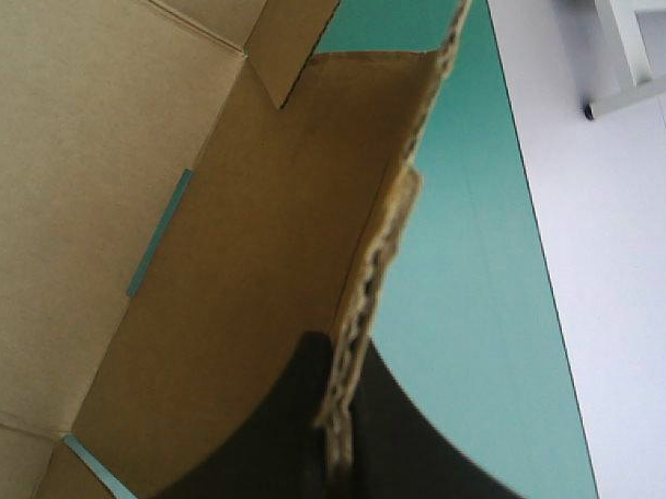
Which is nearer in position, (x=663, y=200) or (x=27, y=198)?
(x=27, y=198)

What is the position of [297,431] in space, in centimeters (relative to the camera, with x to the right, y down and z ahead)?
(-0.5, 2.6, 8.0)

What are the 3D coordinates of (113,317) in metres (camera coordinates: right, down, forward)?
(-0.096, 0.030, 0.238)

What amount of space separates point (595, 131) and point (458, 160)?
49.04 inches

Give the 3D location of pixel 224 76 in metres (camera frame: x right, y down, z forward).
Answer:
(-0.051, -0.082, 0.253)

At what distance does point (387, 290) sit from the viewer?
1.009ft

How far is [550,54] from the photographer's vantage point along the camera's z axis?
4.467 ft

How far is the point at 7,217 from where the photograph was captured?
22.2cm

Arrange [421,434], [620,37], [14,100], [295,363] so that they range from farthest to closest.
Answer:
[620,37] > [14,100] > [295,363] > [421,434]

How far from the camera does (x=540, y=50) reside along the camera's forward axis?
1346 millimetres

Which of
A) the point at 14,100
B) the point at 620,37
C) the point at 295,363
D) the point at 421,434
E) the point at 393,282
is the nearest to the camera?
the point at 421,434

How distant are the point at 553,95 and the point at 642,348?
26.07 inches

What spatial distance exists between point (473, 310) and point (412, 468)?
0.902 ft

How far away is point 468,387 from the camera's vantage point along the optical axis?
0.328m

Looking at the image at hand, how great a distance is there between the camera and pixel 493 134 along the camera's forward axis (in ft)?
1.170

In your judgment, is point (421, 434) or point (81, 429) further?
point (81, 429)

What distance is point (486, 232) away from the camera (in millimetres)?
346

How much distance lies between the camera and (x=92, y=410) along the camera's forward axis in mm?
229

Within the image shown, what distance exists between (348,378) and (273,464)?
1.14 inches

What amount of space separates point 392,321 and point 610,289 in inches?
48.14

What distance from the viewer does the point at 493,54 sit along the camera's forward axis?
1.185 ft

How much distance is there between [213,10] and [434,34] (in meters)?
0.151

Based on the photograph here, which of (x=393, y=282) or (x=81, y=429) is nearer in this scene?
(x=81, y=429)
